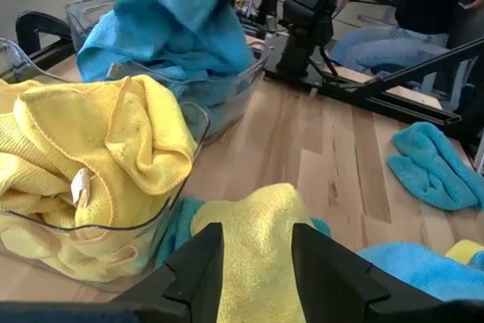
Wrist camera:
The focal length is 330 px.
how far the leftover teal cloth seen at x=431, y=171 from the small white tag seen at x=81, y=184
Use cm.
Somewhere around 49.2 centimeters.
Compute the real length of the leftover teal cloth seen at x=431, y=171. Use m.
It's about 0.158 meters long.
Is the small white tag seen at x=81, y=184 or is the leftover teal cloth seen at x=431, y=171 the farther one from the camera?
The leftover teal cloth, I'd say.
